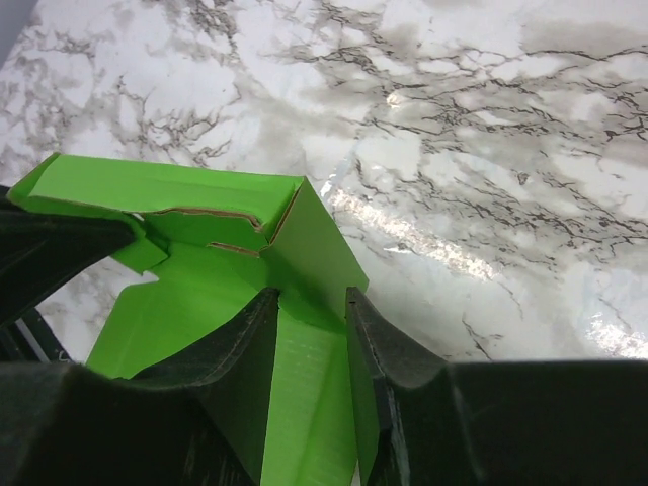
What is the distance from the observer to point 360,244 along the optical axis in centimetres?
23.1

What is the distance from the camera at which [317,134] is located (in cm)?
26.1

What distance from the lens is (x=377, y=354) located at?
0.281 ft

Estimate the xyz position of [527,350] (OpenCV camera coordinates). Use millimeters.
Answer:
(93, 49, 183)

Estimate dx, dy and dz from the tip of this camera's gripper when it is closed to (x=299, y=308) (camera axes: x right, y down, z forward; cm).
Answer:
(-0.5, 0.7, 1.7)

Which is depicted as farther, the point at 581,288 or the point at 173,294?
the point at 173,294

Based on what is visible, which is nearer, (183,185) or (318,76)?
(183,185)

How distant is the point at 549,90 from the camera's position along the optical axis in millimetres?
204

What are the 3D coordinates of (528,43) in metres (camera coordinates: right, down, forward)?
(0.110, -0.110, 0.214)

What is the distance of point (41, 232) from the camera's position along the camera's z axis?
0.17 metres

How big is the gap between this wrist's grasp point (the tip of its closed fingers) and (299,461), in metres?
0.07

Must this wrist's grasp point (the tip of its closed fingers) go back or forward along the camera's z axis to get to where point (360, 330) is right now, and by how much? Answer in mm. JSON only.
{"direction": "back", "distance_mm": 47}

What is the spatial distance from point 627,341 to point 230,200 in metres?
0.17

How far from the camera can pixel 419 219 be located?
219mm

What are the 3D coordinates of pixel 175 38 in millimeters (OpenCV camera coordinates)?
(-135, -184, 352)

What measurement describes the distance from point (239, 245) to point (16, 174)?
0.42 metres

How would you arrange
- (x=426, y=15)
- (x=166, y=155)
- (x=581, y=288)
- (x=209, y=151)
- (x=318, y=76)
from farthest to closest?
1. (x=166, y=155)
2. (x=209, y=151)
3. (x=318, y=76)
4. (x=426, y=15)
5. (x=581, y=288)

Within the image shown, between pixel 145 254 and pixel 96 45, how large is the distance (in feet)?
1.05

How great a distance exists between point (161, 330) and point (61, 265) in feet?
0.19

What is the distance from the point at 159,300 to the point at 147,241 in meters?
0.03

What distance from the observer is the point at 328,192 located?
24.8cm

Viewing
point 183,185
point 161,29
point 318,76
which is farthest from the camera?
point 161,29

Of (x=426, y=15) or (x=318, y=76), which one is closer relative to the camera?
(x=426, y=15)

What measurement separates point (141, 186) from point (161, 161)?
0.20 meters

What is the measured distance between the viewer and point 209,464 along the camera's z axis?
0.07 metres

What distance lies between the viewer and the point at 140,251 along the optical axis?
21.4 cm

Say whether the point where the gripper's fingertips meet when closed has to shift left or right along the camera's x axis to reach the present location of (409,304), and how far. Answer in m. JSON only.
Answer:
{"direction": "right", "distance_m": 0.050}
